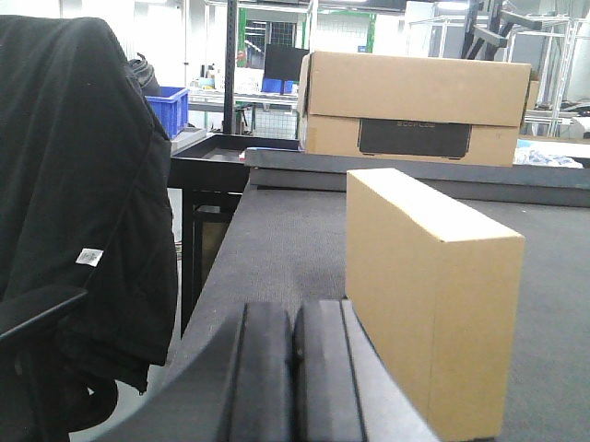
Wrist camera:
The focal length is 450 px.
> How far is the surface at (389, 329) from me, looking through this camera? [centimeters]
around 36.1 cm
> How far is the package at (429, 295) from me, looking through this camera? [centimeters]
around 29.4 cm
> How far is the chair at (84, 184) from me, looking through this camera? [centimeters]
around 84.2 cm
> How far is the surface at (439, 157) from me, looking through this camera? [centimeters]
around 102.8 cm
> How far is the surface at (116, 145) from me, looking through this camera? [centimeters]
around 87.0 cm
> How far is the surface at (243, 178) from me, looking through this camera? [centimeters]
around 143.0 cm
